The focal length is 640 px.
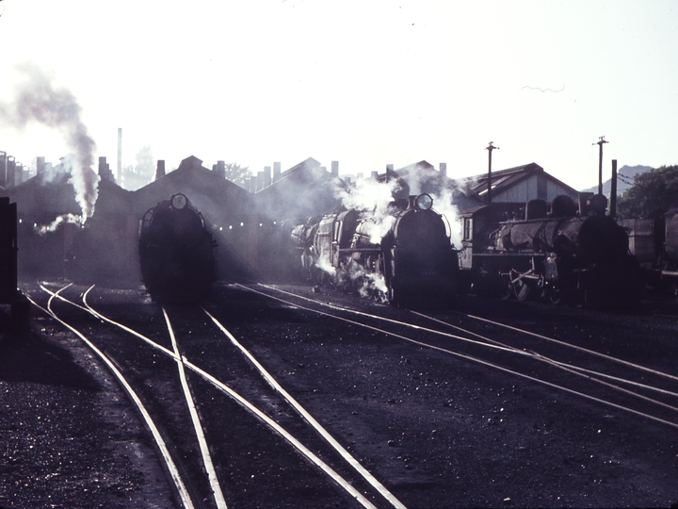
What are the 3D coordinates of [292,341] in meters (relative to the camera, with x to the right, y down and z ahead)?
(-0.88, 1.65, 12.13)

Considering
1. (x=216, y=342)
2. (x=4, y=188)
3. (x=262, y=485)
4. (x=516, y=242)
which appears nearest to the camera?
(x=262, y=485)

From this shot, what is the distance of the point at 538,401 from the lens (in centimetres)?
760

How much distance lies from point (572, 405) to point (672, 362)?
356cm

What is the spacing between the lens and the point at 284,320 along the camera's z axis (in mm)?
15161

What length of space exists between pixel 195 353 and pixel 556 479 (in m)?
6.98

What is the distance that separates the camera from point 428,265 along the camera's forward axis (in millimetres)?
18022

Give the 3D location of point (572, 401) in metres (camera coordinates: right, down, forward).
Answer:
(2.77, 1.74, 7.56)

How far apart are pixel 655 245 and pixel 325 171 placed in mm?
25725

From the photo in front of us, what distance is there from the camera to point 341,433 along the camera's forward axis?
643 centimetres

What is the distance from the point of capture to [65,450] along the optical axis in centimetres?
597

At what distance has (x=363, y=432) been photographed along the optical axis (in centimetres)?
648

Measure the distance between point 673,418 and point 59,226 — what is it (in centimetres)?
3547

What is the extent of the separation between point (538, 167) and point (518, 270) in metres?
27.5

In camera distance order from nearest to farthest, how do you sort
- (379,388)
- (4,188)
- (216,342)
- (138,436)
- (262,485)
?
(262,485)
(138,436)
(379,388)
(216,342)
(4,188)

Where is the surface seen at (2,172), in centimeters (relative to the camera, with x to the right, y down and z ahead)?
(-2595, -628, 5009)

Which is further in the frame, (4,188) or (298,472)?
(4,188)

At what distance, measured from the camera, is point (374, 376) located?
9.11 meters

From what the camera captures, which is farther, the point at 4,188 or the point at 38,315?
the point at 4,188

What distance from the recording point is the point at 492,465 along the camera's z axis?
5.51 meters

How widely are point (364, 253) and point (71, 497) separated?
16445mm

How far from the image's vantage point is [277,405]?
748 centimetres

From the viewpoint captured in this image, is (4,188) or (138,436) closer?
(138,436)
